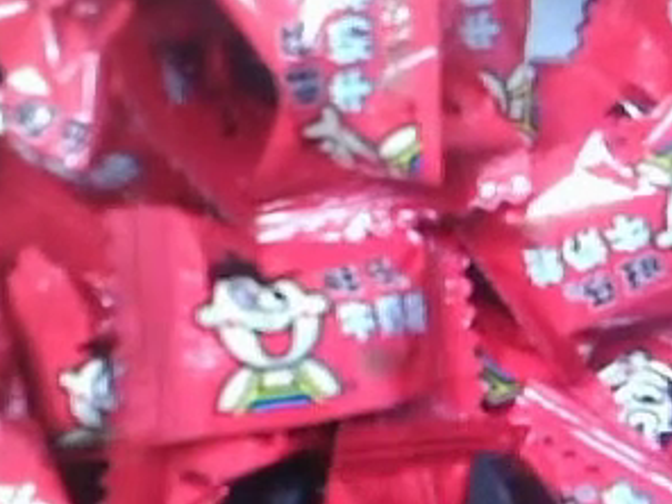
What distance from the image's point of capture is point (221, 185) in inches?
4.51

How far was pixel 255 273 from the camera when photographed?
0.371 ft

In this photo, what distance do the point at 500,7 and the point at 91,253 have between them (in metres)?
0.05

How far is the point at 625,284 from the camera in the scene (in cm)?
11.9

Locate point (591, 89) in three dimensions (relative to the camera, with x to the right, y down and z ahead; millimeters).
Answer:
(31, -20, 133)

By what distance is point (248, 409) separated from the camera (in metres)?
0.11

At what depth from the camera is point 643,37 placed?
5.12 inches

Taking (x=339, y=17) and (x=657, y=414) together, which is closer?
(x=339, y=17)

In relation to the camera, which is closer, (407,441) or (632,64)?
(407,441)

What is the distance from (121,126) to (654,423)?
2.71 inches

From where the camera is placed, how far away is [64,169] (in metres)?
0.11

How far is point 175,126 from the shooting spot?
11.1 centimetres

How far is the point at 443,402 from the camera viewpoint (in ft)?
0.38

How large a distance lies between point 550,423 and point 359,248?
0.03 metres

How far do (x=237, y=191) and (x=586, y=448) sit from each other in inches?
1.86

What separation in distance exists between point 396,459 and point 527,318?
24 millimetres

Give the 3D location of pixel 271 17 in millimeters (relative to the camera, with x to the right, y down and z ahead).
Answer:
(-6, -22, 106)

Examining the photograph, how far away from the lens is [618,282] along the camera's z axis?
0.12 metres

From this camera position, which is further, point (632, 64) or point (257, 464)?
point (632, 64)

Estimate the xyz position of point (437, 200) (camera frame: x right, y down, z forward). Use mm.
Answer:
(11, -5, 118)

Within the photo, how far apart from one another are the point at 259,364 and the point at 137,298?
0.54 inches
